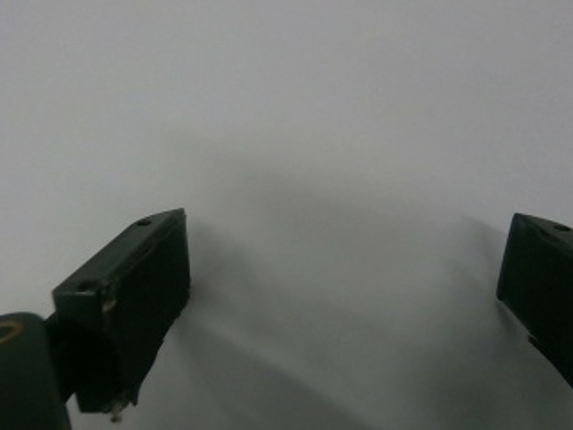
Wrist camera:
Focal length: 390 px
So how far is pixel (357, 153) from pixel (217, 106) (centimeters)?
5.4 centimeters
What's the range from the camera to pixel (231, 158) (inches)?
5.3 inches
